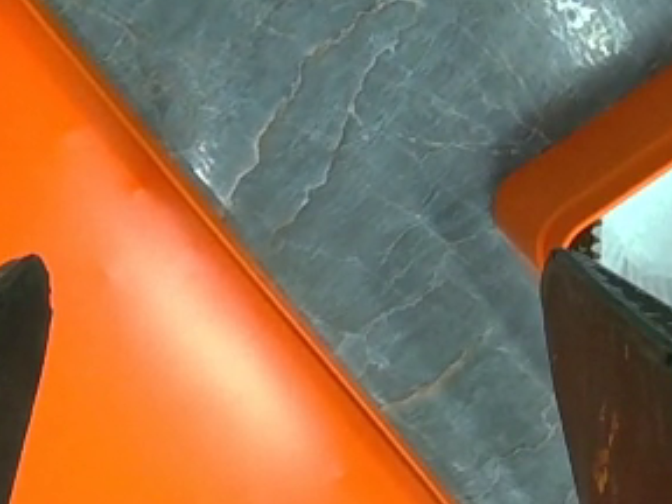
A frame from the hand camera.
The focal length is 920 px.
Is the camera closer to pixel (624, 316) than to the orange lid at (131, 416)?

yes

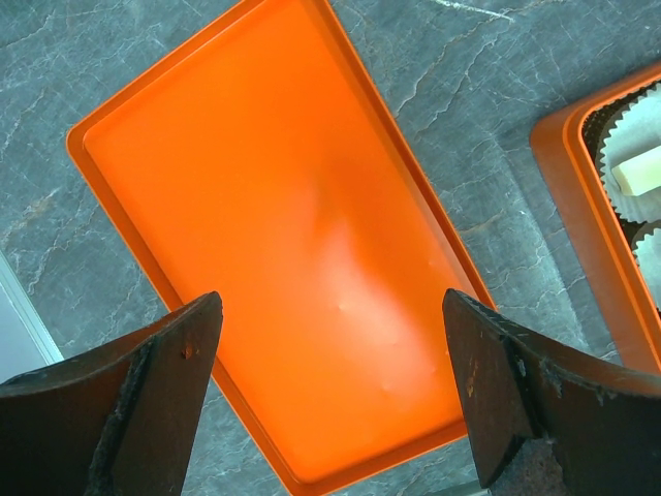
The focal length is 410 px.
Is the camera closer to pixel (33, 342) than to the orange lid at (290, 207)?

no

